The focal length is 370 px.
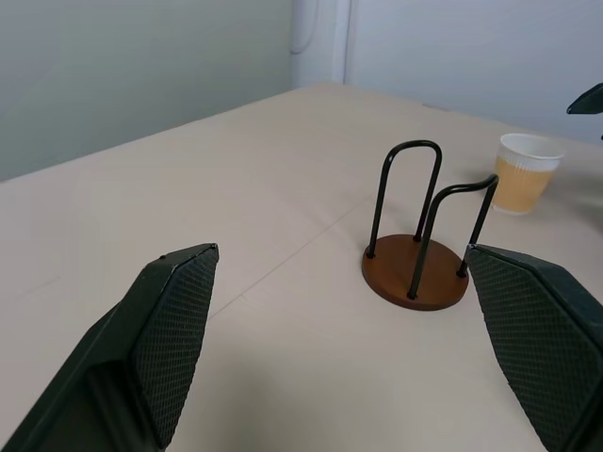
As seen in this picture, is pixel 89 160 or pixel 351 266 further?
pixel 89 160

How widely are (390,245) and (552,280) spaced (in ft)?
0.985

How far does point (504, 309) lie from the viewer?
0.084 metres

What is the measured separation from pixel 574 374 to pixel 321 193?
1.313ft

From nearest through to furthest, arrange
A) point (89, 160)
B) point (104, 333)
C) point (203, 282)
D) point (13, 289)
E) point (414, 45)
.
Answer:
point (104, 333) → point (203, 282) → point (13, 289) → point (89, 160) → point (414, 45)

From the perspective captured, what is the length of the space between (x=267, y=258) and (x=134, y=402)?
0.298 metres

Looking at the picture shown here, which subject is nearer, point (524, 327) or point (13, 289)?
point (524, 327)

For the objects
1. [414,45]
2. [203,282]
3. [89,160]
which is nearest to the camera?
[203,282]

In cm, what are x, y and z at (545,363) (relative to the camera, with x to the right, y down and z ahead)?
(4.7, 2.6, 7.0)

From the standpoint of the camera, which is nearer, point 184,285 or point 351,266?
point 184,285

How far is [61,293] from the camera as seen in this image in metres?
0.318

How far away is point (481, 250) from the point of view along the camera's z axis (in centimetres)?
9.7

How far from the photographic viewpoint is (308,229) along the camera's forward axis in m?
0.398

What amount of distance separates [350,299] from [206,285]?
9.50 inches

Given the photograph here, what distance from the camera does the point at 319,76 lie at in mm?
1008

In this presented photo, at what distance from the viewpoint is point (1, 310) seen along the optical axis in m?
0.301

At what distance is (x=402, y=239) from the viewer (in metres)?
0.379

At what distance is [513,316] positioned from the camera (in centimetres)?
8.0

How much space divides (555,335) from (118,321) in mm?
78

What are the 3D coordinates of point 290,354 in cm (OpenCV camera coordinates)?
(-0.8, 9.4, 27.5)

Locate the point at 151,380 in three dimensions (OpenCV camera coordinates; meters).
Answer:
(-0.026, 0.027, 0.064)

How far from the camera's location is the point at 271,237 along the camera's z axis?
38.4 cm

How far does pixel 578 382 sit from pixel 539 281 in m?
0.019
